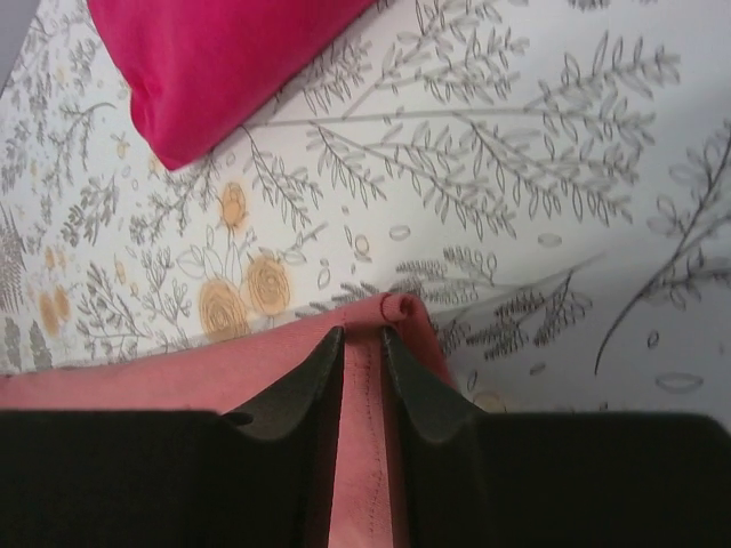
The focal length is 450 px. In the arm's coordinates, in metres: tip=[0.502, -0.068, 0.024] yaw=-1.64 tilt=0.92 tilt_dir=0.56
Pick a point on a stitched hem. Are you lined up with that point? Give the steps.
Stitched hem: at (388, 314)
Spot straight below the gripper: (371, 333)
Error right in the picture ~ 0.009 m
Error up in the picture ~ 0.009 m
Picture right, in the arm's axes = (cos(yaw), sin(yaw)) = (cos(-1.64), sin(-1.64)) = (-0.069, -0.998)
Picture up, in the arm's axes = (-sin(yaw), cos(yaw)) = (0.998, -0.069)
Move = error right * picture right + error up * picture up = 0.009 * (-0.069, -0.998) + 0.009 * (0.998, -0.069) = (0.008, -0.010) m
New position = tip + move = (0.502, -0.068) + (0.008, -0.010) = (0.510, -0.078) m
Distance to move = sqrt(0.008**2 + (-0.010)**2) = 0.013 m
Lined up (within 0.02 m)? 0.013 < 0.02, so yes
